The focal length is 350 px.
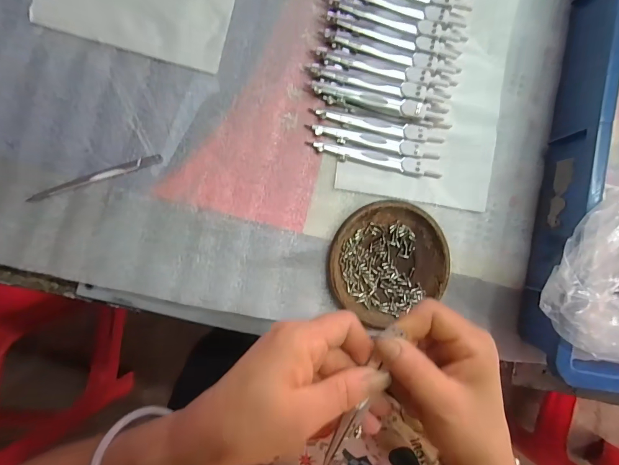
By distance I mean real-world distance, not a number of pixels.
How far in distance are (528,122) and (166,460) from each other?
40.7 centimetres

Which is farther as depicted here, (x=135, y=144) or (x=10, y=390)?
(x=10, y=390)

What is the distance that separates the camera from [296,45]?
0.33 m

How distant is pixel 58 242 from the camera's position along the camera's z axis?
1.003 feet

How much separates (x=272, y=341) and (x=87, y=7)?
321mm

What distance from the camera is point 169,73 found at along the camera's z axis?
0.32m

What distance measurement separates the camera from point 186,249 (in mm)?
305

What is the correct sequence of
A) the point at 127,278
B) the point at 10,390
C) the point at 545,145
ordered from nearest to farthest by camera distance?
the point at 127,278
the point at 545,145
the point at 10,390

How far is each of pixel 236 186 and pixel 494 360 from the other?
0.800 ft

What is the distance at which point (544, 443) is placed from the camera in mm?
893

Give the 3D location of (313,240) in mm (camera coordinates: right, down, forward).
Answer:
(5, 7, 323)

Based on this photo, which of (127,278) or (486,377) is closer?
(486,377)

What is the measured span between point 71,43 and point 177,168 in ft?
0.44

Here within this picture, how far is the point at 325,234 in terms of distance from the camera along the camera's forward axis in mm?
324

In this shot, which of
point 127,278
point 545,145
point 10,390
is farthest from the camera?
point 10,390

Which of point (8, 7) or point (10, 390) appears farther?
point (10, 390)

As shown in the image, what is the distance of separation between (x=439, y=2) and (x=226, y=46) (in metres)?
0.20

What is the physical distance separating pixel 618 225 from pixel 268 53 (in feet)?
1.06

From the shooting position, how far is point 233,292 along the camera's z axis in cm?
30.4

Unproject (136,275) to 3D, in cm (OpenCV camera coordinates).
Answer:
(-13.9, 3.5, 30.0)

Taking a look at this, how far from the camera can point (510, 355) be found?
0.34 m

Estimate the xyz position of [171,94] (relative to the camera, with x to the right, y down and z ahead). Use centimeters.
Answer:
(-12.0, -12.1, 32.2)

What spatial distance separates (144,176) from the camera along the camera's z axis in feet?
1.03
